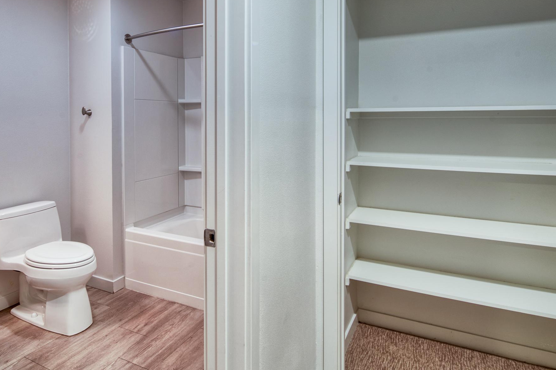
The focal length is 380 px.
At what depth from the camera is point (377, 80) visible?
2328mm

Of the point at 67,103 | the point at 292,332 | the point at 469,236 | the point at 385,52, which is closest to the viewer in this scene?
the point at 292,332

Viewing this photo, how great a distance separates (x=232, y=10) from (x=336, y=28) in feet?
2.47

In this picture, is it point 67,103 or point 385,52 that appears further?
point 67,103

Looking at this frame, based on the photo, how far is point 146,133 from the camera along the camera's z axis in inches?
116

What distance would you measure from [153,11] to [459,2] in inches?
86.6

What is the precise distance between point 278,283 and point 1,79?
2277 millimetres

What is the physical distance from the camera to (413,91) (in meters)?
2.27

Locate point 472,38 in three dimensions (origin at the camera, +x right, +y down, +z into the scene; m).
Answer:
(1.03, -0.79, 2.12)

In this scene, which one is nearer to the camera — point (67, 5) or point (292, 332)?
point (292, 332)

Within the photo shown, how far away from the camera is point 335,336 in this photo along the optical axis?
183 cm

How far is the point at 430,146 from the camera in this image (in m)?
2.26

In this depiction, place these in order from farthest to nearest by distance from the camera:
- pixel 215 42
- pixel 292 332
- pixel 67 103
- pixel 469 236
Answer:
1. pixel 67 103
2. pixel 469 236
3. pixel 292 332
4. pixel 215 42

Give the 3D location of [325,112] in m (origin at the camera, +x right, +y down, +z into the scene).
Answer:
(0.20, -0.32, 1.72)

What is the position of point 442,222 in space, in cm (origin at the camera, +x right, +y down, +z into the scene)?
(85, 19, 213)

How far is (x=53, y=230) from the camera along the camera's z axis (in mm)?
2573

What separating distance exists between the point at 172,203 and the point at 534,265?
2557 mm

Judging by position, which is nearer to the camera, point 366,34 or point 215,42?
point 215,42

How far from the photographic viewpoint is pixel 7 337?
2.16 meters

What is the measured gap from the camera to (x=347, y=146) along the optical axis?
196 centimetres

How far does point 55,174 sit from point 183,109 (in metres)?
1.21

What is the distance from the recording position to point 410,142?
2.30 meters

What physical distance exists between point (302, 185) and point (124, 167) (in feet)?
5.67
